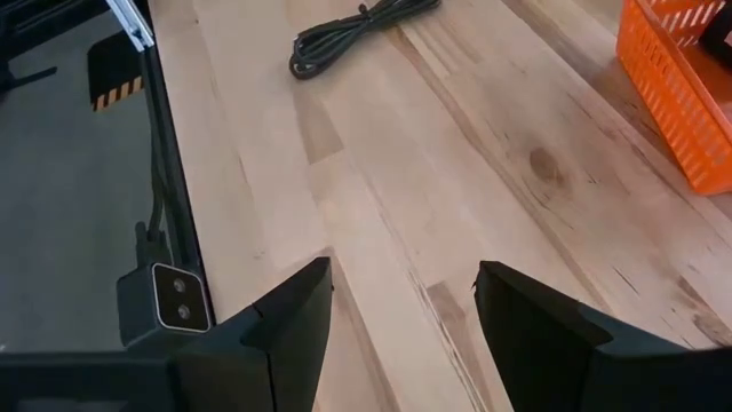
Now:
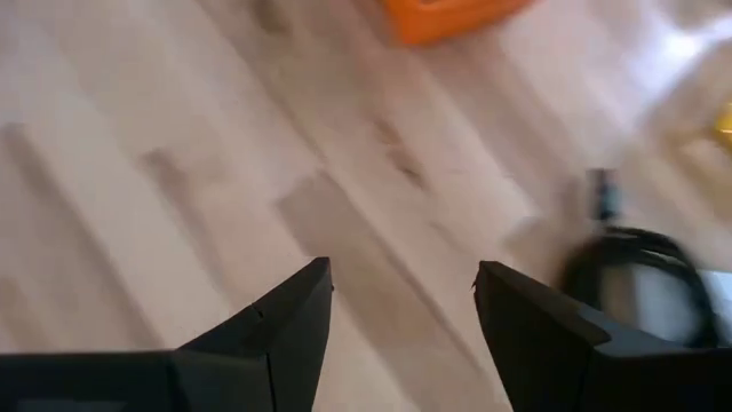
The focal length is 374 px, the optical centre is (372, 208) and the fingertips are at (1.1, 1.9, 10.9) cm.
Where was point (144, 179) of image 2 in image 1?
[427, 311]
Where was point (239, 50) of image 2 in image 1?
[517, 196]
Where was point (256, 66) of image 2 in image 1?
[534, 213]
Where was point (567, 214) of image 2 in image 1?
out of view
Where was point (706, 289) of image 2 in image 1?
out of view
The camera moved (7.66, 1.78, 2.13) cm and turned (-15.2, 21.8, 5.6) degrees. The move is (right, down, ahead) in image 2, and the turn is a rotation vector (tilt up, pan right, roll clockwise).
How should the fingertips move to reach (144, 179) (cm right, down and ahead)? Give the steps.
Same point in image 1: (427, 311)
Lens distortion: small
Corrected for the turn = (427, 311) rotated by (15.2, -21.8, -5.6) degrees = (287, 210)
Parallax in x = 287 − 144 = 143 px
Pixels from centre = 287 − 372 = -85 px
Depth = (focal length × move right − pixels from centre × move ahead) / parallax = (374 × 7.66 − (-85) × 2.13) / 143 = (2864.84 − (-181.05)) / 143 = 3045.89 / 143 = 21.3 cm
Right of the camera = (x − centre x) × depth / focal length = (144 − 372) × 21.3 / 374 = -13.0 cm
Down from the camera = (y − centre y) × depth / focal length = (179 − 208) × 21.3 / 374 = -1.7 cm
Offset = (right, down, depth) − fingertips = (-13.0, -1.7, 21.3) − (1.1, 1.9, 10.9) = (-14.1, -3.6, 10.4) cm
Between the fingers? no
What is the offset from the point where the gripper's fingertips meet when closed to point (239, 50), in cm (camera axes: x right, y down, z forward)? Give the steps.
Same point in image 1: (517, 196)
Lens distortion: small
Corrected for the turn = (517, 196) rotated by (15.2, -21.8, -5.6) degrees = (364, 90)
Parallax in x = 364 − 239 = 125 px
Pixels from centre = 364 − 372 = -8 px
Depth = (focal length × move right − pixels from centre × move ahead) / parallax = (374 × 7.66 − (-8) × 2.13) / 125 = (2864.84 − (-17.04)) / 125 = 2881.88 / 125 = 23.1 cm
Right of the camera = (x − centre x) × depth / focal length = (239 − 372) × 23.1 / 374 = -8.2 cm
Down from the camera = (y − centre y) × depth / focal length = (50 − 208) × 23.1 / 374 = -9.8 cm
Offset = (right, down, depth) − fingertips = (-8.2, -9.8, 23.1) − (1.1, 1.9, 10.9) = (-9.3, -11.7, 12.2) cm
Between the fingers? no
